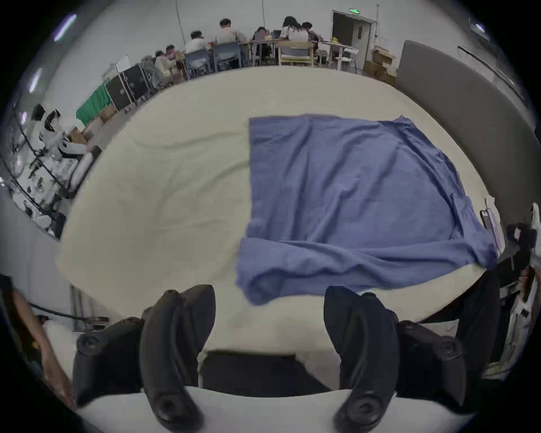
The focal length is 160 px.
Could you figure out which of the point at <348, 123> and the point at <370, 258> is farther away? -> The point at <348, 123>
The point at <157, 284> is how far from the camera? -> ~0.212 m
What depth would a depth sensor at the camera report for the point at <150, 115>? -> ~0.589 m
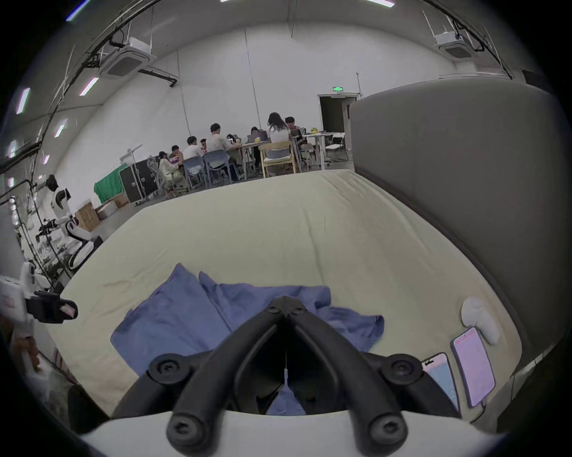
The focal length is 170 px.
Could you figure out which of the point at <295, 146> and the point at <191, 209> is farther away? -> The point at <295, 146>
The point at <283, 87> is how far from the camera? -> ~4.335 m
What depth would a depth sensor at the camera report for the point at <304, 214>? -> ~0.657 m
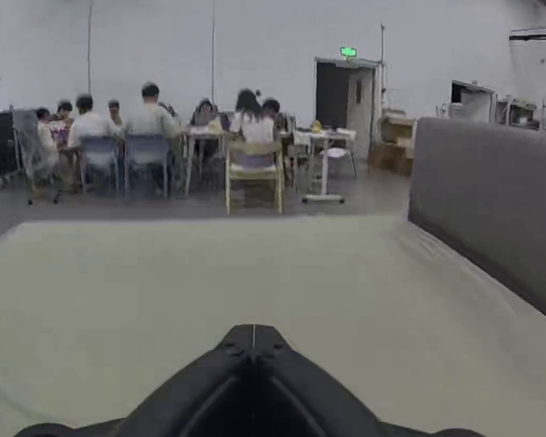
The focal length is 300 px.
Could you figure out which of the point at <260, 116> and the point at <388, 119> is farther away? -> The point at <388, 119>
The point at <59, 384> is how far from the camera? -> ~0.453 m
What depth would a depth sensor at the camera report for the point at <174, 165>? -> ~3.509 m
